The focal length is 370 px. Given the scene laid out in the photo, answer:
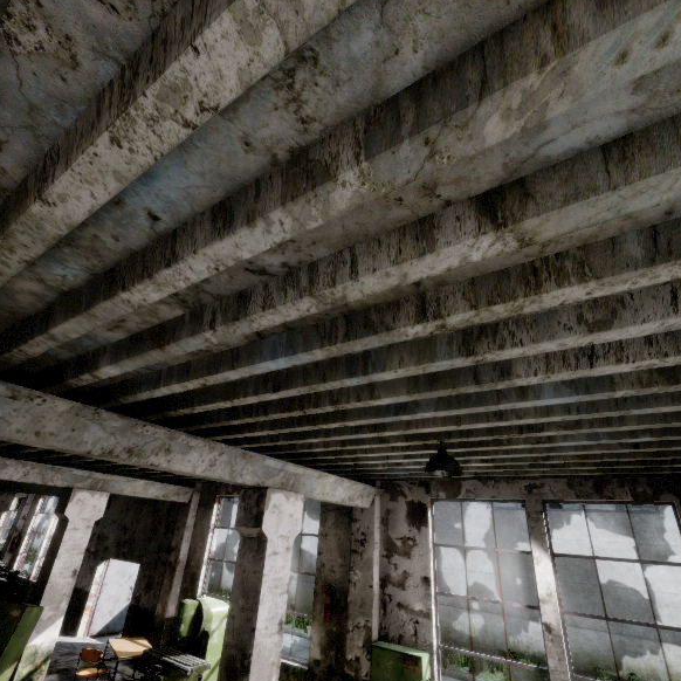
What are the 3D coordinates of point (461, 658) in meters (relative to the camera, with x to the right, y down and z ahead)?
(3.87, 10.20, 11.77)

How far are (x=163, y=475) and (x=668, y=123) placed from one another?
36.9 ft

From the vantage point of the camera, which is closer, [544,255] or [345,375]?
[544,255]

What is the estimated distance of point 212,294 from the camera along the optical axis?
230cm

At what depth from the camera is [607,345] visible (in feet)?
8.10

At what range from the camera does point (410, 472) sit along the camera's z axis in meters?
6.66

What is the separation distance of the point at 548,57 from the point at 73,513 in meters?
10.7

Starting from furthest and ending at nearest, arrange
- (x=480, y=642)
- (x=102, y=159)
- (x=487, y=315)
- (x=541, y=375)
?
(x=480, y=642) → (x=541, y=375) → (x=487, y=315) → (x=102, y=159)

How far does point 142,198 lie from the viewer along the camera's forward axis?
5.44 feet

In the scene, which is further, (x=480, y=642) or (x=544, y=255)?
(x=480, y=642)

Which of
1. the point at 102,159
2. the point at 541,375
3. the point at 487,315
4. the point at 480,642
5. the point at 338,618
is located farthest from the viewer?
the point at 480,642

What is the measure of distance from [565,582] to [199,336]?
16385mm

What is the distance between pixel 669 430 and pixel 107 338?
5.26m

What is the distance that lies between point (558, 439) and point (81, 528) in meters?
9.73

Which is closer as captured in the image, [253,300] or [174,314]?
[253,300]

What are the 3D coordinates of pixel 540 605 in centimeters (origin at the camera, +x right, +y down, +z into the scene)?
(306, 408, 568)

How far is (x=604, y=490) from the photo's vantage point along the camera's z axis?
19.3 ft

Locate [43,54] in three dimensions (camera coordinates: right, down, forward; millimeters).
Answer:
(-921, -885, 1173)

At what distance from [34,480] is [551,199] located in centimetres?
1035

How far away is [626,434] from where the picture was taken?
392 centimetres

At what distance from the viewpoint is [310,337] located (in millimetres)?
2543

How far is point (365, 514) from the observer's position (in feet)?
24.9

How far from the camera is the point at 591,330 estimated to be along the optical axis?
2.11 meters
